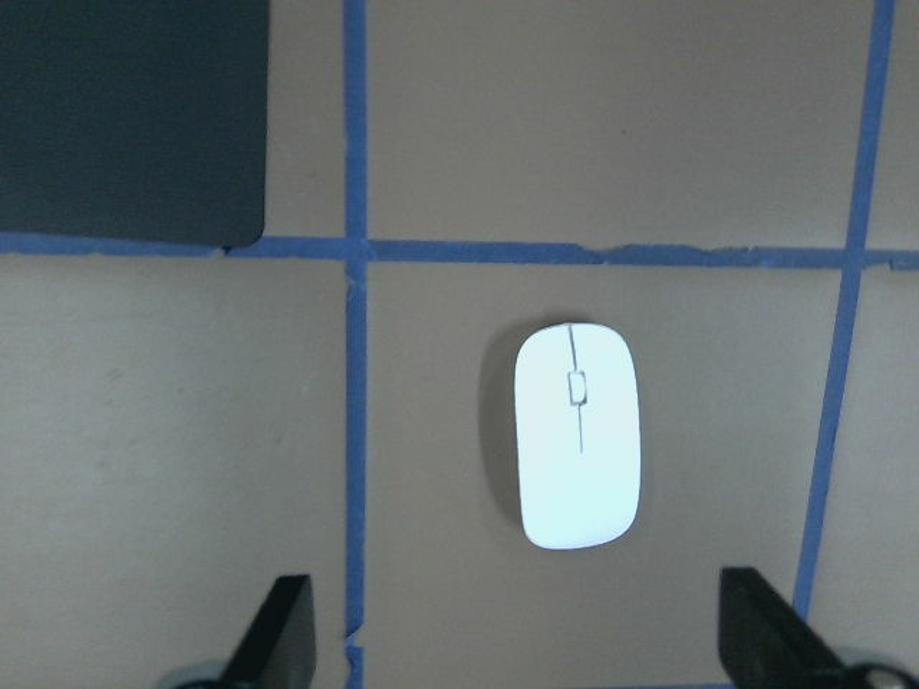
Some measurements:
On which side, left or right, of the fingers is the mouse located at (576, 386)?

Right.

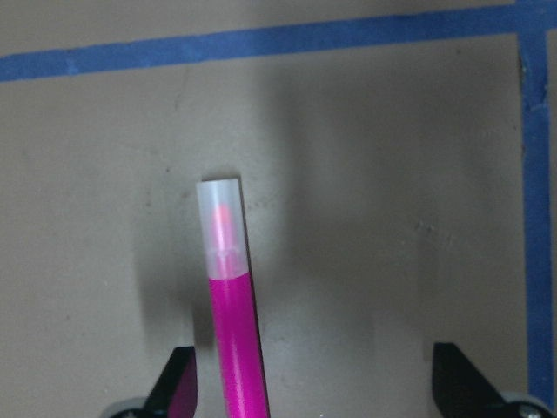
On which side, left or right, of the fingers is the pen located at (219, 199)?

Left.

